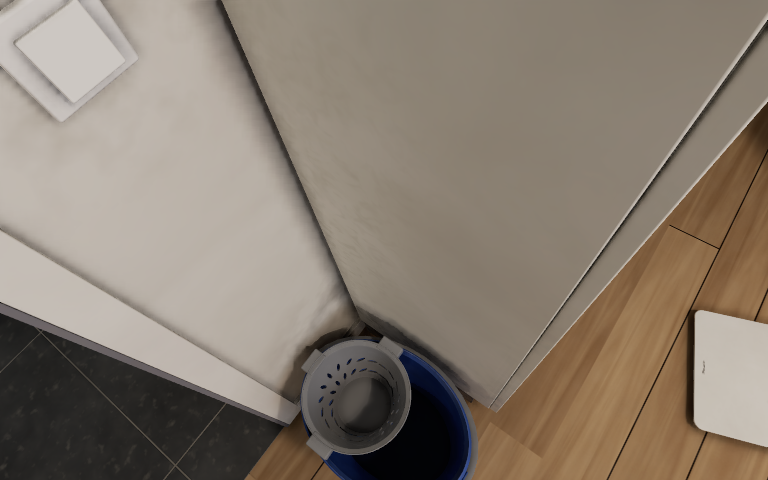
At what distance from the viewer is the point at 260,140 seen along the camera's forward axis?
58.7 cm

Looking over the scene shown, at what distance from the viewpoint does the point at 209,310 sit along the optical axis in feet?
2.234

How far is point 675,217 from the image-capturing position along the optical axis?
1386 mm

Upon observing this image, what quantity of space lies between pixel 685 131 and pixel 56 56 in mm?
401

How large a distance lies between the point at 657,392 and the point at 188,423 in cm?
118.7

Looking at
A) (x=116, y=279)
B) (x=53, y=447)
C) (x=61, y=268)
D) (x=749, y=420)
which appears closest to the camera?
(x=61, y=268)

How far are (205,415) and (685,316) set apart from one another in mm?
1282

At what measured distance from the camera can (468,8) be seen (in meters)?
0.268

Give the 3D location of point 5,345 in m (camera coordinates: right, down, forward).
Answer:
(-1.101, 0.307, 1.395)

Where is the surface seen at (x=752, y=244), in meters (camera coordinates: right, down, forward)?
(1.021, 0.012, 1.328)

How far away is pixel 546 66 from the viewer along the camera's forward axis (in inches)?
10.46

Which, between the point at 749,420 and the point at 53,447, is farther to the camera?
the point at 53,447

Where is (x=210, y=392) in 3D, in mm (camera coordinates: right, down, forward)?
(-286, 251, 789)

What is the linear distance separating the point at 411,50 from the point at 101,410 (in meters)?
1.365

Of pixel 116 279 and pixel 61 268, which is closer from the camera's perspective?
pixel 61 268

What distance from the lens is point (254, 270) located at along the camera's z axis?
28.58 inches

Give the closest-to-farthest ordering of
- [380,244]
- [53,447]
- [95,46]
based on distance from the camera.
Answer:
[95,46]
[380,244]
[53,447]

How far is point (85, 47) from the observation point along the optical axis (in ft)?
1.139

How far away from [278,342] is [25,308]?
532 mm

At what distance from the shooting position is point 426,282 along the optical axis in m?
0.684

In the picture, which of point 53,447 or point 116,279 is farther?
point 53,447

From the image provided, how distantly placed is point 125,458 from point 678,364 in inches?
55.88

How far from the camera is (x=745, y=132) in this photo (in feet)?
4.906
